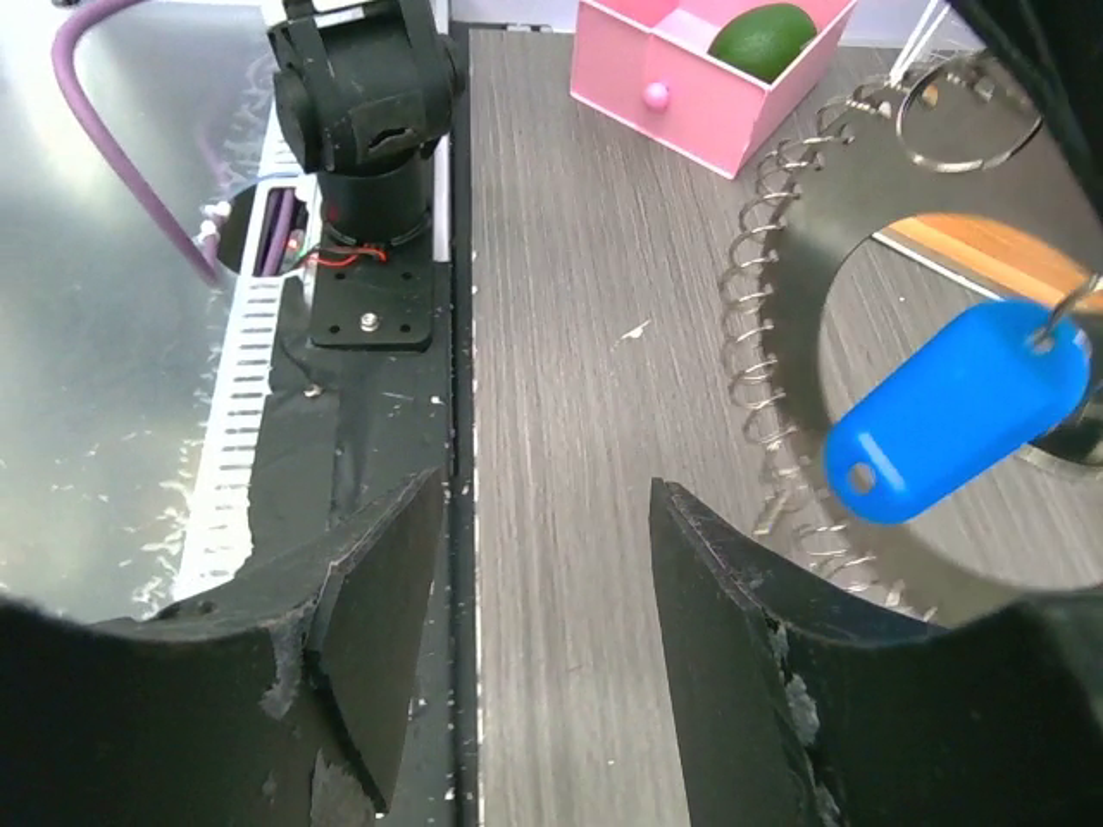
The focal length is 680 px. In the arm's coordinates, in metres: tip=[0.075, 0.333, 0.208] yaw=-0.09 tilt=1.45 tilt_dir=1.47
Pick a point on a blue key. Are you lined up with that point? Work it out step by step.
Blue key: at (986, 386)
Going straight down, the gripper lands at: (514, 676)
Gap right in the image ≈ 0.067 m
Gap up in the image ≈ -0.005 m, after correcting for the viewing angle (in raw pixels, the point is above the landing spot)
Image right, in the arm's axes = (cos(yaw), sin(yaw)) = (cos(-0.09), sin(-0.09)) = (0.996, -0.090)
Image up, in the arm's axes = (-sin(yaw), cos(yaw)) = (0.090, 0.996)
Move = gap right · image right + gap up · image up = 0.067 · (0.996, -0.090) + (-0.005) · (0.090, 0.996) = (0.066, -0.011) m
Target = tip + move = (0.075, 0.333) + (0.066, -0.011) = (0.141, 0.322) m
Distance to move = √(0.066² + (-0.011)²) = 0.067 m
Lined up (within 0.02 m)? 0.067 ≥ 0.02, so no
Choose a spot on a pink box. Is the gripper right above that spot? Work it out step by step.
Pink box: at (645, 69)
Going straight down, the gripper lands at: (514, 676)
Gap right in the image ≈ 0.077 m
Gap up in the image ≈ 0.394 m
Image right, in the arm's axes = (cos(yaw), sin(yaw)) = (cos(-0.09), sin(-0.09)) = (0.996, -0.090)
Image up, in the arm's axes = (-sin(yaw), cos(yaw)) = (0.090, 0.996)
Move = gap right · image right + gap up · image up = 0.077 · (0.996, -0.090) + 0.394 · (0.090, 0.996) = (0.112, 0.385) m
Target = tip + move = (0.075, 0.333) + (0.112, 0.385) = (0.187, 0.718) m
Distance to move = √(0.112² + 0.385²) = 0.401 m
Lined up (within 0.02 m)? 0.401 ≥ 0.02, so no
